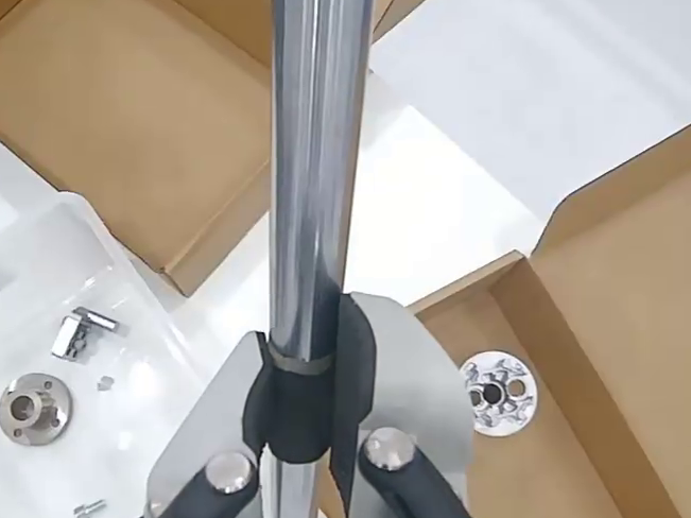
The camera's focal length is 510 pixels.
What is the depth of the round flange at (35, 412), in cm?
39.0
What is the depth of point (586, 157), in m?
1.086
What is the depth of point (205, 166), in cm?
44.1
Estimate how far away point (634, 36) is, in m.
1.146
